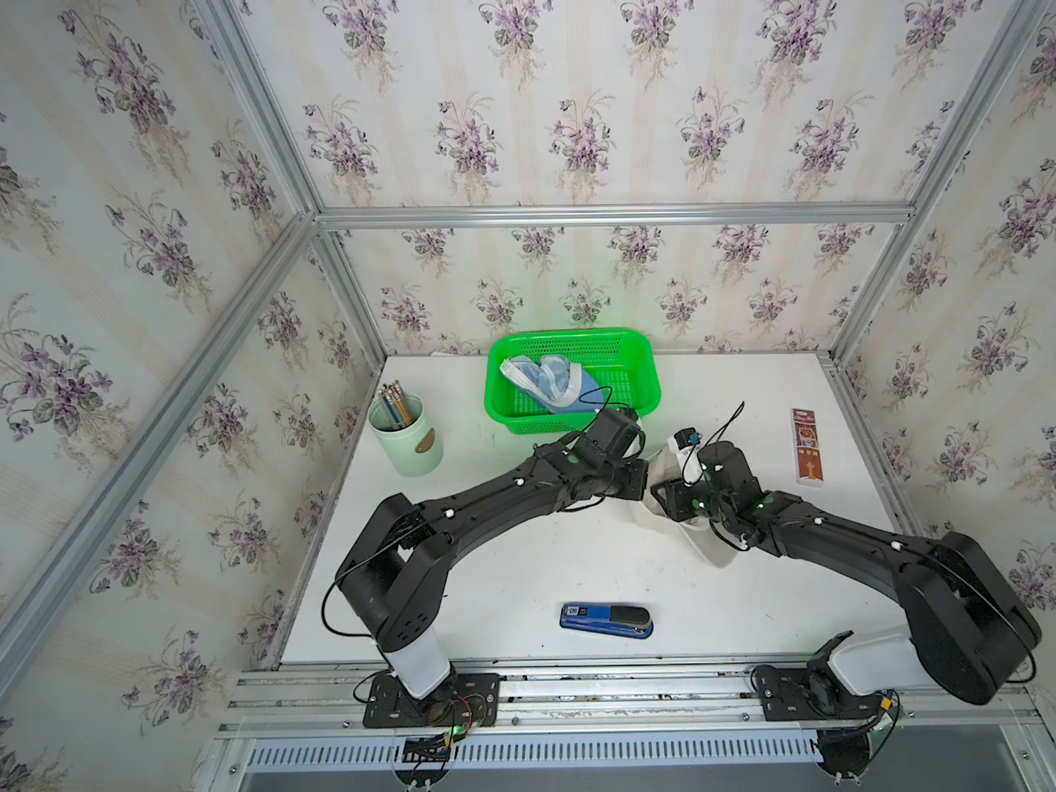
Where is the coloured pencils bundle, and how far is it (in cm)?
(397, 408), 92.3 cm
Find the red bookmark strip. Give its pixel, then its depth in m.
(808, 458), 1.022 m
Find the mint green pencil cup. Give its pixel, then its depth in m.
(414, 449), 0.938 m
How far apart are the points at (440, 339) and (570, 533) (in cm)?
61.6
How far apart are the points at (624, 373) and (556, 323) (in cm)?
20.8
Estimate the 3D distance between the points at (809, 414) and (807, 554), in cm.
57.9
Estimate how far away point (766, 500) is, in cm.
67.7
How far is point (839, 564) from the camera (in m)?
0.544
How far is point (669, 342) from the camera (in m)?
1.230
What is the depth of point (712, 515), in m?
0.743
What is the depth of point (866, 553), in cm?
51.1
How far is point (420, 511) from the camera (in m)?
0.477
